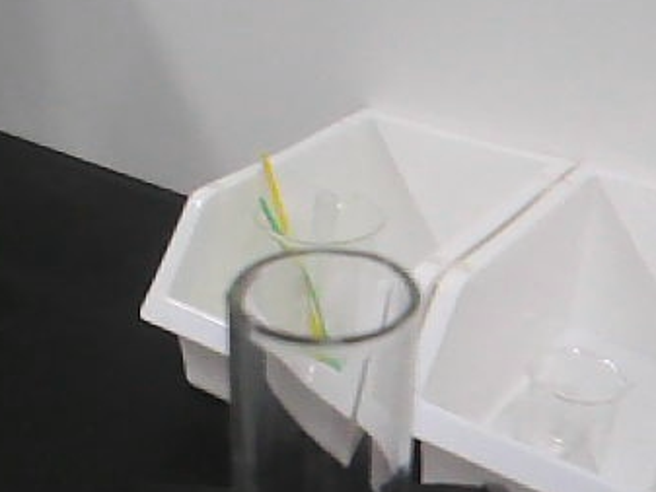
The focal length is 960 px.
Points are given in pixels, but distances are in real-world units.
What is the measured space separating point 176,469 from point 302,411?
0.459 metres

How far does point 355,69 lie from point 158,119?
0.205 m

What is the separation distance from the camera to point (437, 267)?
0.483 meters

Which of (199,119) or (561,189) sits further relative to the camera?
(199,119)

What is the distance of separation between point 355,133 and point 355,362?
575mm

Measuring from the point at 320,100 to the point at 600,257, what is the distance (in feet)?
0.764

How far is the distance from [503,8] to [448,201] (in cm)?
13.0

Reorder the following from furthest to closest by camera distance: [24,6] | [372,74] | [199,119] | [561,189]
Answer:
[24,6]
[199,119]
[372,74]
[561,189]

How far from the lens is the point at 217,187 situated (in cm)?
55.2

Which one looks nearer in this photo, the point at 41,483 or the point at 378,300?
the point at 378,300

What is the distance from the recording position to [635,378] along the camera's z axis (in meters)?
0.606

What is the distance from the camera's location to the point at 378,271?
0.113 metres

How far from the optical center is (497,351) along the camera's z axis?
51.0cm

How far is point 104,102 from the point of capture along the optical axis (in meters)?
0.836

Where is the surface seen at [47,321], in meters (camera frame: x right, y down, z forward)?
(-0.194, 0.053, 0.664)

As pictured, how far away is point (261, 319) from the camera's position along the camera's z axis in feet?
0.325

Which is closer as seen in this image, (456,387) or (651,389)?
(456,387)

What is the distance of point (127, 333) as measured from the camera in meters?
0.652

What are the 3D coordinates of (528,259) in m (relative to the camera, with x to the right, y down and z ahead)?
(0.112, 0.008, 0.539)

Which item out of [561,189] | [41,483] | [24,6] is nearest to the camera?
[41,483]

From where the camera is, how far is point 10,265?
0.727 meters

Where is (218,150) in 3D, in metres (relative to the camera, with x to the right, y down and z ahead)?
(-0.088, -0.077, 0.781)

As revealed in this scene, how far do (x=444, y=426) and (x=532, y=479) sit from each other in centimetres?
4.9
